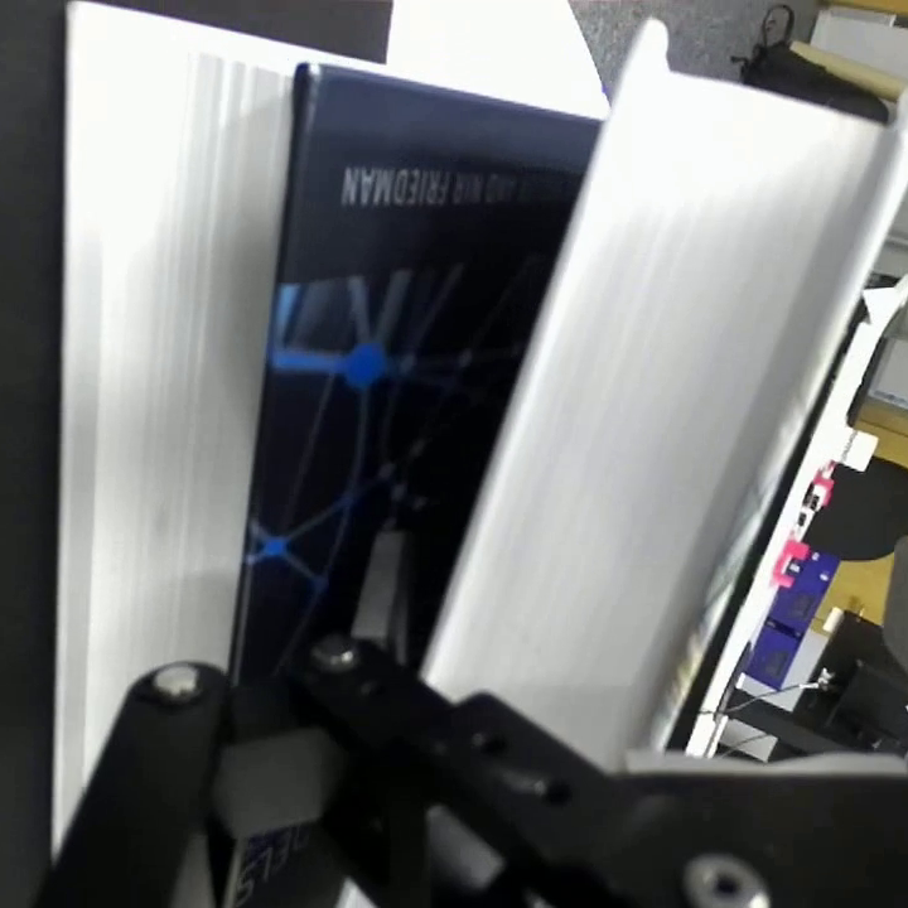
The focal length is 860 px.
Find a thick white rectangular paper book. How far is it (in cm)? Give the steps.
Position in the image: (745, 180)
Opposite edges: (536, 329), (801, 439)
Span in the image = sqrt((801 - 536)^2 + (439 - 329)^2) = 287 px
True span: about 4.4 cm
Distance = focal length * true span / span in the image = 860 * 4.4 / 287 = 13.2 cm
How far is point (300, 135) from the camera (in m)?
0.113
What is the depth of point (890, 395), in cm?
330.7
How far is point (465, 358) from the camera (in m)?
0.173
